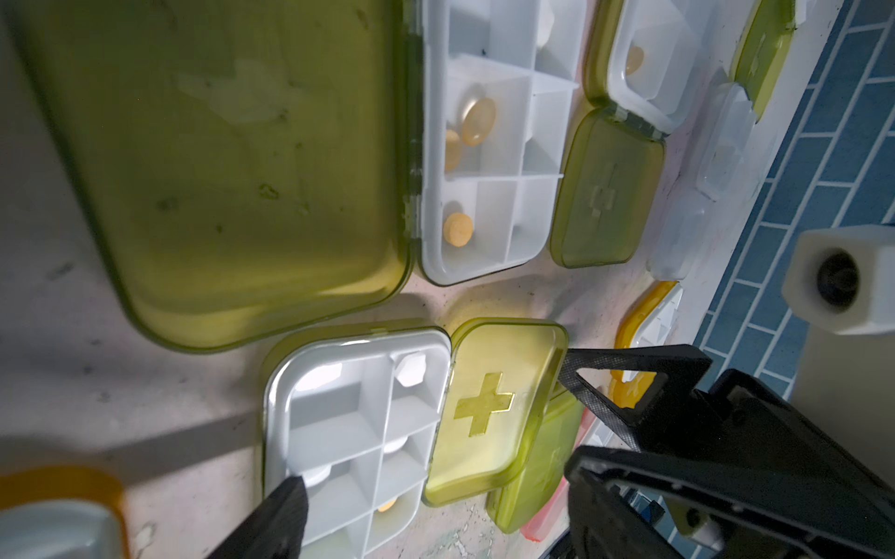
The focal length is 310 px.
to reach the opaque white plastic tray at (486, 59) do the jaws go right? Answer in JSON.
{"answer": true}
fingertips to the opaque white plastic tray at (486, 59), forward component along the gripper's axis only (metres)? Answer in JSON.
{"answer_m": 0.038}
